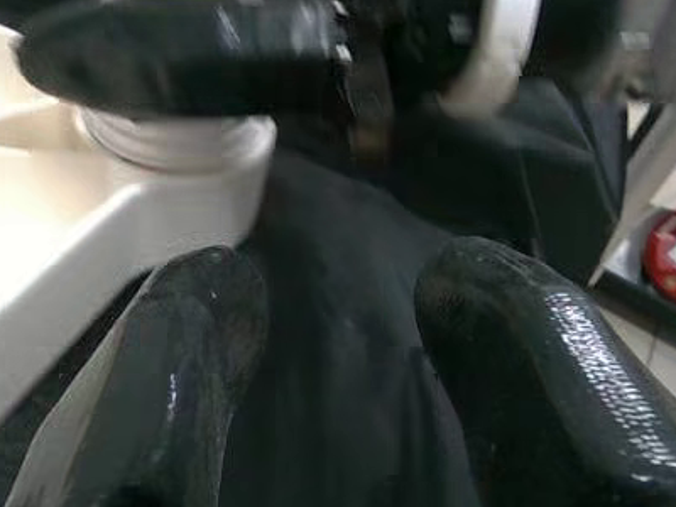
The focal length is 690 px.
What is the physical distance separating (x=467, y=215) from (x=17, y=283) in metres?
0.169

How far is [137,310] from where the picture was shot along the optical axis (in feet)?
0.252

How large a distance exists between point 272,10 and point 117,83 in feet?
0.117

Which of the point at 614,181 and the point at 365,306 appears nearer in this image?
the point at 365,306

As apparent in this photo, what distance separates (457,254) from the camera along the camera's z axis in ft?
0.304

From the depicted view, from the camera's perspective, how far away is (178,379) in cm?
6.3

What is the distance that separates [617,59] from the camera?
0.538 ft

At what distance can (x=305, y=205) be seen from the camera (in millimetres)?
229

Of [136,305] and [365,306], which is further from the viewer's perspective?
[365,306]

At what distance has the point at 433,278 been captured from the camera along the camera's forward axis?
3.84 inches

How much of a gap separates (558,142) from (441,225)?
7.4cm

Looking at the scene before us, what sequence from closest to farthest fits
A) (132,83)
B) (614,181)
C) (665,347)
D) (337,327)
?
1. (132,83)
2. (337,327)
3. (614,181)
4. (665,347)

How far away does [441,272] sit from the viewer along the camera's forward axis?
9.5cm

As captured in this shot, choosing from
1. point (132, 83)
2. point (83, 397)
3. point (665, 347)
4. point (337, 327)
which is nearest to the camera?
point (83, 397)

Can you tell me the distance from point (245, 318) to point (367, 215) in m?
0.144

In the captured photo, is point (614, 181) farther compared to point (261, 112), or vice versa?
point (614, 181)

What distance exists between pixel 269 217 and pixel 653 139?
598 millimetres

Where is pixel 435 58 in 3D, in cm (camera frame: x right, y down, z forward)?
(2.1, -4.2, 15.0)

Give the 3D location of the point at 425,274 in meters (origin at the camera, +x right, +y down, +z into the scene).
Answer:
(0.013, 0.003, 0.102)

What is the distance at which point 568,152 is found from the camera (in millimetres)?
280

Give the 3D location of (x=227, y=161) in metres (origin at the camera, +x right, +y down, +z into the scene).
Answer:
(-0.029, -0.024, 0.178)

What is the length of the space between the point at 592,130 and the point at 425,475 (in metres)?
0.186

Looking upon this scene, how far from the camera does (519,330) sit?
72mm
